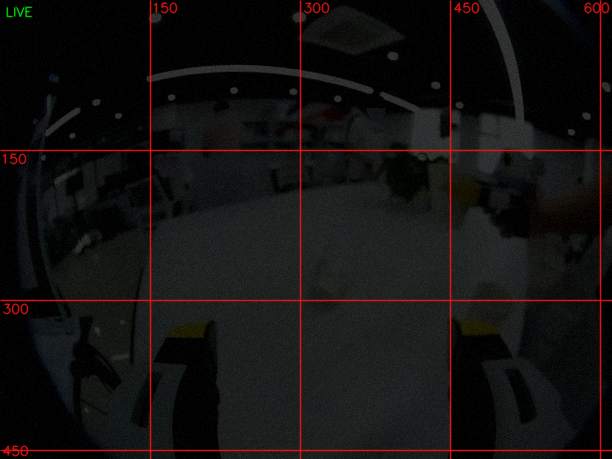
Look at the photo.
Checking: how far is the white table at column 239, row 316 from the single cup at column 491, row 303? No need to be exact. Estimated: 41 centimeters.
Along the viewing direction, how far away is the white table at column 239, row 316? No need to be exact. Looks like 32 centimeters.
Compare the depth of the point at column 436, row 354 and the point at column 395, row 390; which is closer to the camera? The point at column 395, row 390, I think.
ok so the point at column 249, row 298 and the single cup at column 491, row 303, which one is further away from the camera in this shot It's the point at column 249, row 298.
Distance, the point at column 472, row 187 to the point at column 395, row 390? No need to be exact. Roughly 28 centimeters in a straight line.
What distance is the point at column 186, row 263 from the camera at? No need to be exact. Its depth is about 46 centimeters.
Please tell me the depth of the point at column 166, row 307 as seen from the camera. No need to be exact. The point at column 166, row 307 sits about 31 centimeters away.
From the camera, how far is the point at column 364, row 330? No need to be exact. About 31 centimeters from the camera.
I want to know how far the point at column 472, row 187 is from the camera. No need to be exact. Looks like 21 centimeters.
